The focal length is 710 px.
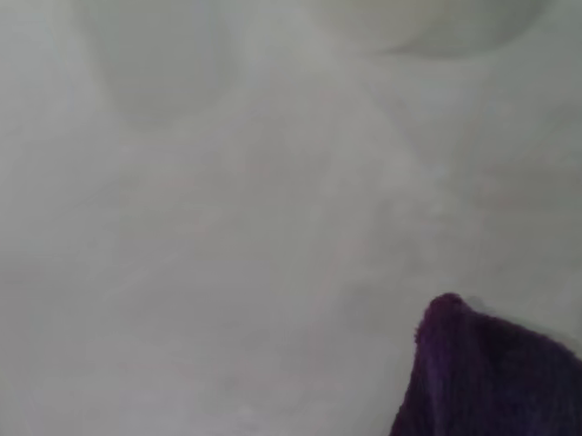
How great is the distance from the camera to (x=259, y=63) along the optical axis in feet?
0.781

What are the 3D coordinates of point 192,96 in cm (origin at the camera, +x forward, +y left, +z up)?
(23.9, 3.3, 4.1)

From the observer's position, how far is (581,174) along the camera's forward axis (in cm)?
22.4

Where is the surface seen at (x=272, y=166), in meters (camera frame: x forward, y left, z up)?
(0.232, 0.006, 0.017)

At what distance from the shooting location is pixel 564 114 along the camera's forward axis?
0.744 feet

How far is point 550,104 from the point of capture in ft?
0.747

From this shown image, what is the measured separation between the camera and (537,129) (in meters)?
0.227

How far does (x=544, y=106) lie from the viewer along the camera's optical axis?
0.748 feet

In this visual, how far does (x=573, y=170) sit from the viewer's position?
0.737 feet

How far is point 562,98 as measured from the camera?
22.8 cm

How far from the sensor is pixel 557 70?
0.751 feet
